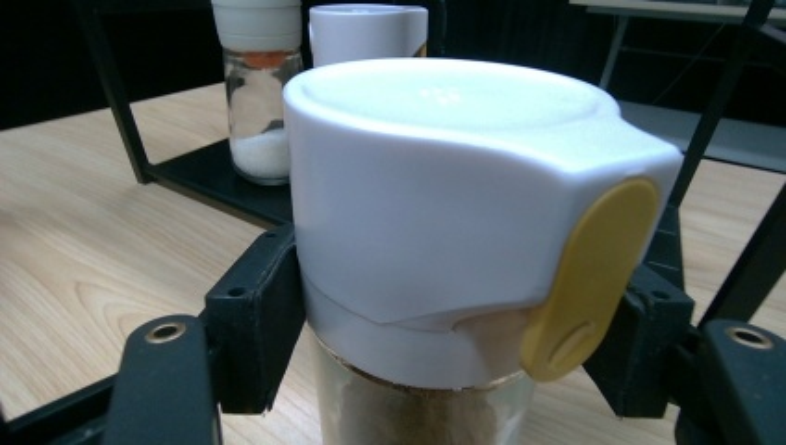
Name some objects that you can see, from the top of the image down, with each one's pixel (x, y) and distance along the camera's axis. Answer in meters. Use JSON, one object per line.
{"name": "glass salt jar", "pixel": [254, 80], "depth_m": 0.275}
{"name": "black metal rack", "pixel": [206, 175], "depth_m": 0.327}
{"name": "black metal rack", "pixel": [762, 262], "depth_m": 0.136}

